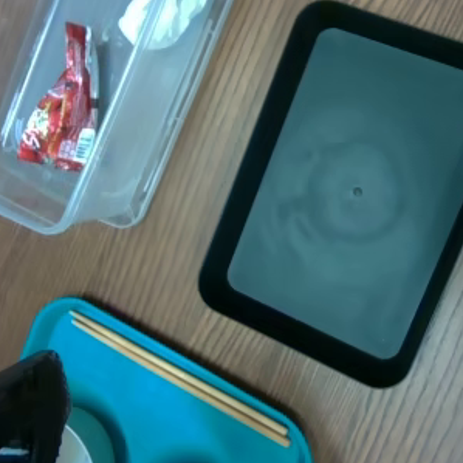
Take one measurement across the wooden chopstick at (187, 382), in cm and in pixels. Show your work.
Actual size ≈ 23.8 cm
Opposite edges: (73, 318), (288, 438)
Size in pixels = √((288 − 73)² + (438 − 318)²) = 246 px
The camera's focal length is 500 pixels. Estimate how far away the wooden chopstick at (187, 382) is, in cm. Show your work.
Depth = focal length × actual size / size in pixels = 500 × 23.8 / 246 = 48.4 cm
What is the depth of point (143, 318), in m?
0.481
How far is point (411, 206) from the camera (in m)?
0.420
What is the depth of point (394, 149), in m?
0.422
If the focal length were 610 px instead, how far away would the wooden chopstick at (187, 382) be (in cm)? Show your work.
Depth = focal length × actual size / size in pixels = 610 × 23.8 / 246 = 59.0 cm
